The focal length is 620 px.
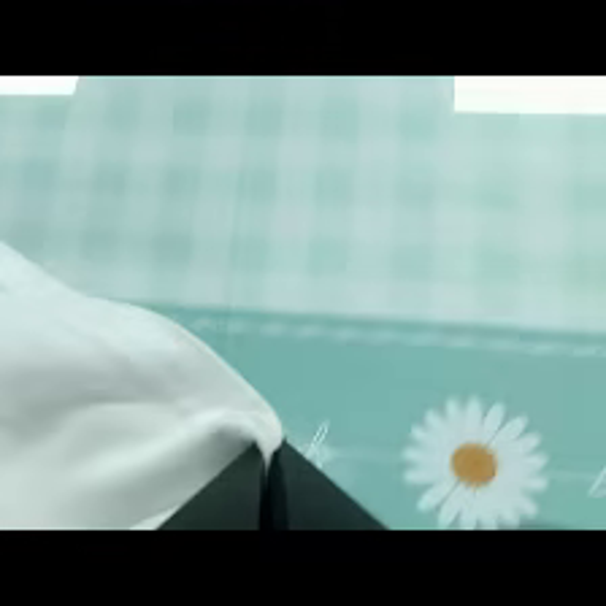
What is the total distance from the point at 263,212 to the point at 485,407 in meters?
0.280

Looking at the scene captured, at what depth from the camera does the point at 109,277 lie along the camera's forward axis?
0.624 m

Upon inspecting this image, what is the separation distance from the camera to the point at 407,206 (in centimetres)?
60.4

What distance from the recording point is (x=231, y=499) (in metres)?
0.148

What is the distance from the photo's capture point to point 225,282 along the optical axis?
60.6 centimetres

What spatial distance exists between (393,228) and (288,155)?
13.3cm

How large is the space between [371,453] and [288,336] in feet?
0.431

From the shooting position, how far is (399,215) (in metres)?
0.603

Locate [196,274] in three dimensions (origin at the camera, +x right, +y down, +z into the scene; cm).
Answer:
(-6.6, -6.1, 61.2)

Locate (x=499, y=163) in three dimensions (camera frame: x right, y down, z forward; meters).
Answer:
(0.230, -0.168, 0.604)

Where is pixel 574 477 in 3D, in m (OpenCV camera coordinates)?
(0.266, 0.120, 0.532)

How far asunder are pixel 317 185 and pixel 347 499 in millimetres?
510

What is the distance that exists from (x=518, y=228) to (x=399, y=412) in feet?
0.681

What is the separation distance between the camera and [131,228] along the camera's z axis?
63.3 cm

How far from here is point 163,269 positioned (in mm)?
617

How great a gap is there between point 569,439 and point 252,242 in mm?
339

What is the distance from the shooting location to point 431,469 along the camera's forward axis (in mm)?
548

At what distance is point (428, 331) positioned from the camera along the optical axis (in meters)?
0.570
